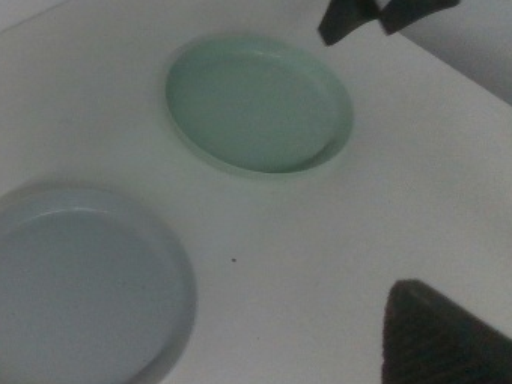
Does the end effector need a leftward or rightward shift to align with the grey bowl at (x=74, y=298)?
Left
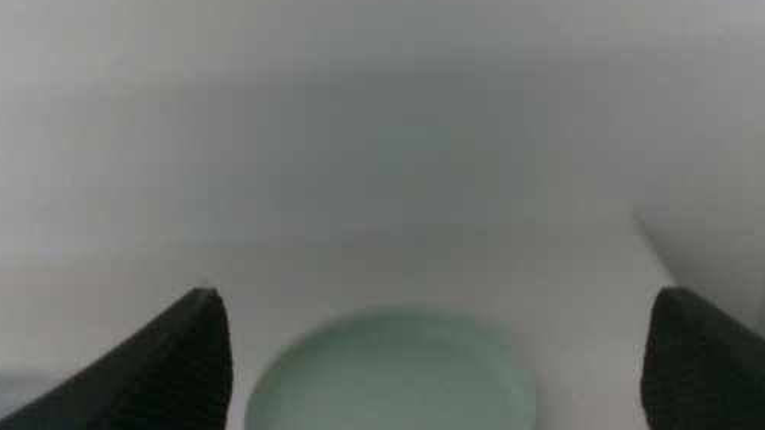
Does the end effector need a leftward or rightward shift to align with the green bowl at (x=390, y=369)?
Left
